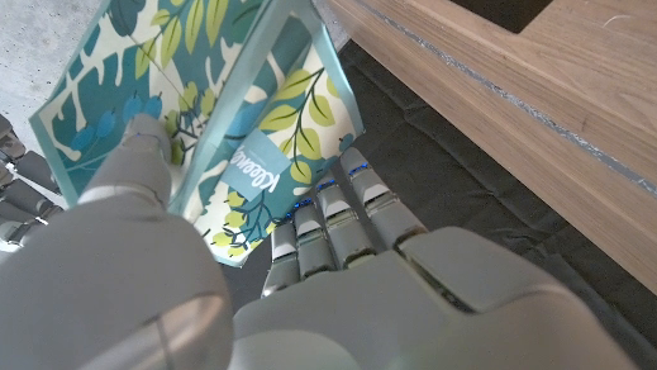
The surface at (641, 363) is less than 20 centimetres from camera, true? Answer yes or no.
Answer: No
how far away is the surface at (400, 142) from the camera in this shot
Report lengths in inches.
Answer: About 29.7 inches
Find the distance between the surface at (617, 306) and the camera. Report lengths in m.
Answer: About 0.462 metres
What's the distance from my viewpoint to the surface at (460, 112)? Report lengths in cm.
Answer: About 58.5 centimetres
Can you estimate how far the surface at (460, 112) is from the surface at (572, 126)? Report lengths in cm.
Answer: About 27.3 centimetres
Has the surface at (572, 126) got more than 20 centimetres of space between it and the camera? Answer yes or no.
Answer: Yes
